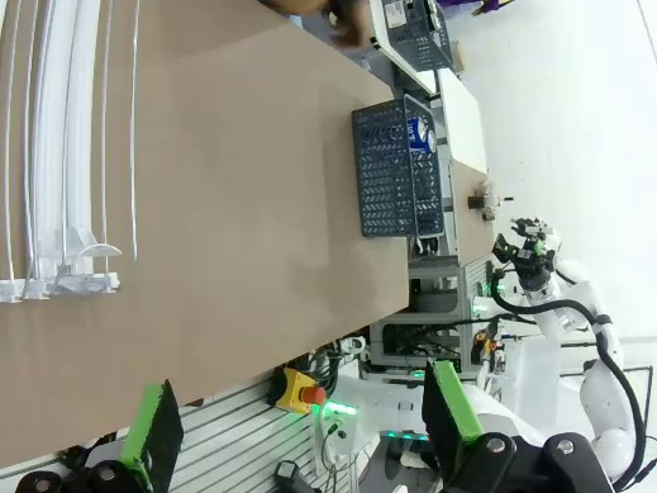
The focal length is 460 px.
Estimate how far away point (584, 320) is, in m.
0.93
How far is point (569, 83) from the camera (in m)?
3.53
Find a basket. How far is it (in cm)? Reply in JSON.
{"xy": [398, 176], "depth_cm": 91.2}
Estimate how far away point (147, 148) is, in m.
0.50
